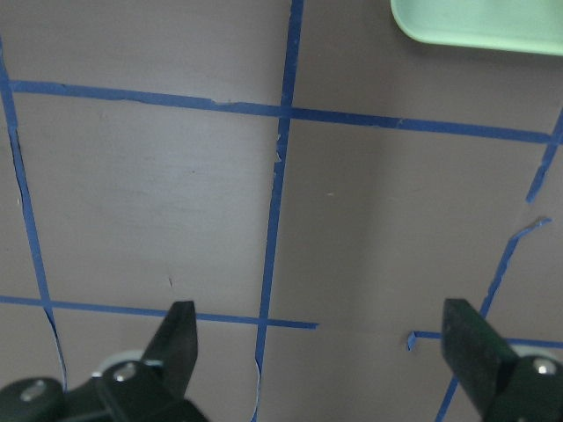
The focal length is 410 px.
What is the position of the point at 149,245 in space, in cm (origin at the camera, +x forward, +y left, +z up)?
(41.2, 14.0, -3.6)

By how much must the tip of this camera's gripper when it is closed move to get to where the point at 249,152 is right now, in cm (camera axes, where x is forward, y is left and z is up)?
(21.2, 4.7, 9.0)

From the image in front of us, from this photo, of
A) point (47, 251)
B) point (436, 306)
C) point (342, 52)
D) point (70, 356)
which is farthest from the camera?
point (70, 356)

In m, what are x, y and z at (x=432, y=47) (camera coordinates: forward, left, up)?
(0.332, -0.116, 0.131)

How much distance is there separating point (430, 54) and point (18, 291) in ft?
1.550

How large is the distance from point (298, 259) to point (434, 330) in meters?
0.180

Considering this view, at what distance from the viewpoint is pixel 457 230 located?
1.335ft

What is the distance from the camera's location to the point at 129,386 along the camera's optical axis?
0.306ft

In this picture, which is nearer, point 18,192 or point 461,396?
point 18,192

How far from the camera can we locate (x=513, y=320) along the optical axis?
45.7cm

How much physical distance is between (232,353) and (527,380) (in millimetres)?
427

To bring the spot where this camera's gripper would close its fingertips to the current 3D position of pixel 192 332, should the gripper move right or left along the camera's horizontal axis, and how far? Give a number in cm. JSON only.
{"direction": "left", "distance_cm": 4.4}

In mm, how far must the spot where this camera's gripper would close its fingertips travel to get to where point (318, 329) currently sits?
321

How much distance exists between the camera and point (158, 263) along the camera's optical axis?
42.3 centimetres

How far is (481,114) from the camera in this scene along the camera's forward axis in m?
0.355

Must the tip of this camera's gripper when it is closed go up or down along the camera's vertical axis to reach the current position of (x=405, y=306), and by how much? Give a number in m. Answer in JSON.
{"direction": "down", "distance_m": 0.067}

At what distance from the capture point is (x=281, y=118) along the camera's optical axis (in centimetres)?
35.8

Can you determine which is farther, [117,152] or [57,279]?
[57,279]

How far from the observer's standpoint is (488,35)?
326mm

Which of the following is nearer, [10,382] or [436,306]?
[436,306]

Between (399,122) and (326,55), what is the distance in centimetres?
8.6

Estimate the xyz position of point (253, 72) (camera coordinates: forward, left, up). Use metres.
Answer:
(0.341, 0.029, 0.114)

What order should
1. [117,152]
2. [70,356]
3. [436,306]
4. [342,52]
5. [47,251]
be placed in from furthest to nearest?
[70,356] > [436,306] > [47,251] > [117,152] > [342,52]

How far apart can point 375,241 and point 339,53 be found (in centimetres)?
18.3

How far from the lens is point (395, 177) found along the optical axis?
382mm

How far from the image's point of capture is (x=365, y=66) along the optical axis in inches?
13.33

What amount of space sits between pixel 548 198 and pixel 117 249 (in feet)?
1.390
